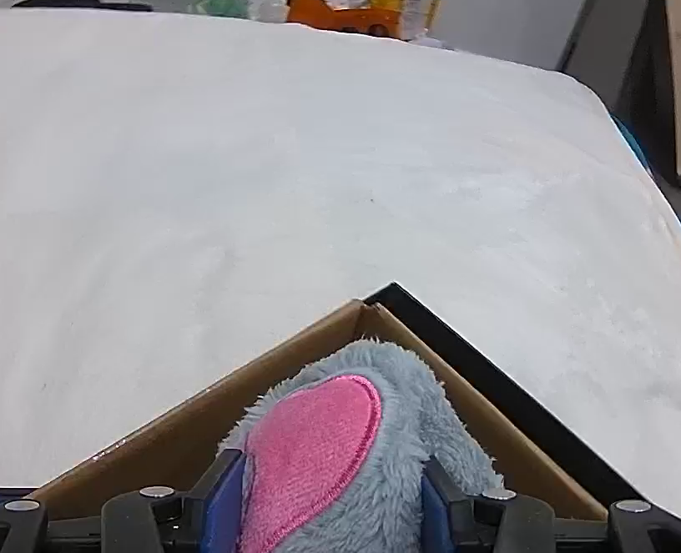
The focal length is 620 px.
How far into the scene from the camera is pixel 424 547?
4.28 inches

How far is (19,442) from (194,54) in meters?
0.445

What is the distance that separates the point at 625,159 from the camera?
2.031ft

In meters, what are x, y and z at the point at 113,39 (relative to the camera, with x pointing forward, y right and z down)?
(0.598, -0.239, -0.254)

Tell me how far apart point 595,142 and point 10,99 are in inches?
23.27

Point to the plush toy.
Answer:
(348,500)

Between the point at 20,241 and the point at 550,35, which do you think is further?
the point at 550,35

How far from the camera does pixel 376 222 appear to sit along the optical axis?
1.521ft

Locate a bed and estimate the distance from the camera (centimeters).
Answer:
[164, 200], 43.5 centimeters

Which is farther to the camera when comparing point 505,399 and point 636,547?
point 505,399

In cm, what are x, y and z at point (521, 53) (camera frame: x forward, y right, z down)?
(166.6, 51.8, -64.5)

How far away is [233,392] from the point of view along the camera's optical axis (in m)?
0.218

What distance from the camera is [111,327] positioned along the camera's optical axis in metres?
0.348

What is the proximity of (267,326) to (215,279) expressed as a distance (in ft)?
0.160

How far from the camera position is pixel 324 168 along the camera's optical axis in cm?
49.9

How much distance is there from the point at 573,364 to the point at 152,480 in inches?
11.73

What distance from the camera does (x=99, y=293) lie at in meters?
0.363

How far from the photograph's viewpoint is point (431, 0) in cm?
148.0
